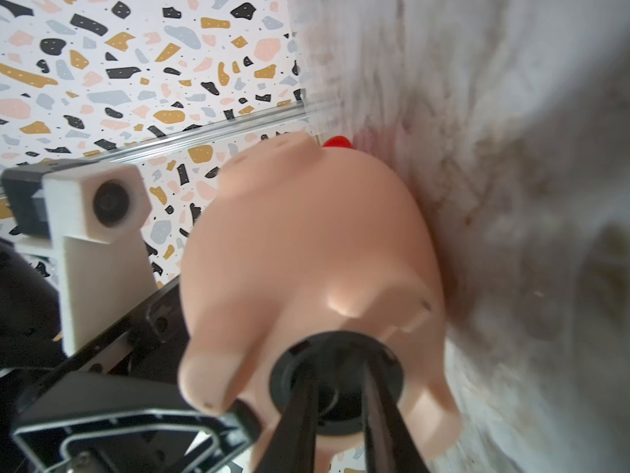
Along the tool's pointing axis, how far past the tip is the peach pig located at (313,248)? Roughly 0.7 cm.
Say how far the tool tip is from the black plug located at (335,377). 0.6 cm.
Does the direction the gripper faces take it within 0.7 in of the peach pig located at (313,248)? no
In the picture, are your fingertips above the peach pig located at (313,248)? No.
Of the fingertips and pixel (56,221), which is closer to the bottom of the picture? The fingertips.
